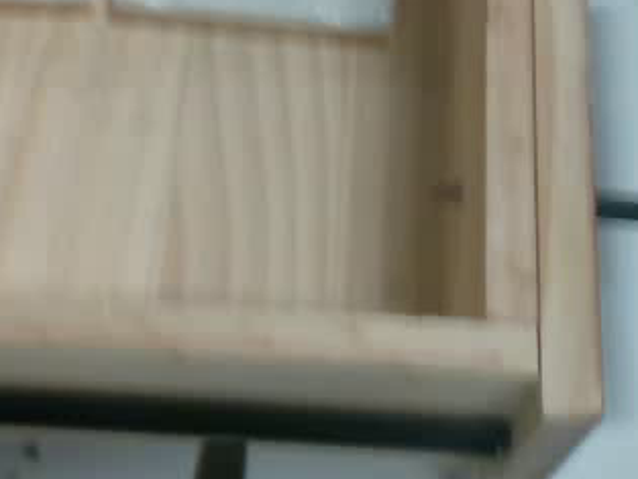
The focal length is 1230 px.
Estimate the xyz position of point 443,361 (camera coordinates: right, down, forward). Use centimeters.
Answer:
(3.3, 3.2, 32.4)

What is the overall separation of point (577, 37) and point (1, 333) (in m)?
0.20

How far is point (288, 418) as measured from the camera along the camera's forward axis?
357 millimetres

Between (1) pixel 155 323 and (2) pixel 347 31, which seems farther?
(2) pixel 347 31

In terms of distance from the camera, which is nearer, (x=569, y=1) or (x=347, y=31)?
(x=569, y=1)

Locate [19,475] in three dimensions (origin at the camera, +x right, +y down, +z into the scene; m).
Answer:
(-0.101, 0.080, 0.414)

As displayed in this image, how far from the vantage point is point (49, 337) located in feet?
1.06

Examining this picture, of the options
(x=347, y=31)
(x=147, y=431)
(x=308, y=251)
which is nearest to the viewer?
(x=147, y=431)

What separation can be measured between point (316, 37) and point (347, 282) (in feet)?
0.35

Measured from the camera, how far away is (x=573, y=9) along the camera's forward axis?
0.39m

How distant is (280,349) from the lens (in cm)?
32.2

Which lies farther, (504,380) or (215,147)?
(215,147)

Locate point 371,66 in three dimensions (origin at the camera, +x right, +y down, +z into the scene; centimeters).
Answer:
(2.1, -6.9, 48.9)

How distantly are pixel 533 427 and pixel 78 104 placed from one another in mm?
232

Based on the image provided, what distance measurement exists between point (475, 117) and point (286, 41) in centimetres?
12.5

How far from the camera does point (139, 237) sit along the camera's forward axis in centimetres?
45.3

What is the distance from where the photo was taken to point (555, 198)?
35.7 cm

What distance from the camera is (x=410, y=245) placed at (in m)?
0.45

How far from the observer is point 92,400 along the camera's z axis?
35.7 cm

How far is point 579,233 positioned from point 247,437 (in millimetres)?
113

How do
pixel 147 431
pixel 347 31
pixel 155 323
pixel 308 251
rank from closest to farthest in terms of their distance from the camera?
pixel 155 323, pixel 147 431, pixel 308 251, pixel 347 31

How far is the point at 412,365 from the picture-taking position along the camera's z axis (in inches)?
12.74
